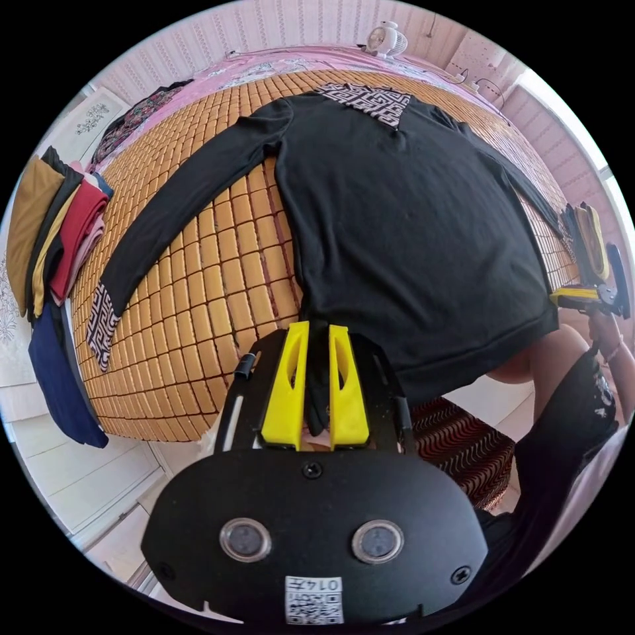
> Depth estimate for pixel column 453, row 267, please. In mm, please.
Somewhere near 216 millimeters.
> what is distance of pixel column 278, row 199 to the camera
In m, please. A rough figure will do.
Roughly 0.22 meters.
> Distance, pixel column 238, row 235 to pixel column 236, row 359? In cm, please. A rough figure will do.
Somewhere around 16 centimeters.
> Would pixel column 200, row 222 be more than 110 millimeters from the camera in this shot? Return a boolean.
true
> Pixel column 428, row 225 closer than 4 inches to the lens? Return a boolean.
false
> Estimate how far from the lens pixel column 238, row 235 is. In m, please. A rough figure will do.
Looks like 0.22 meters.
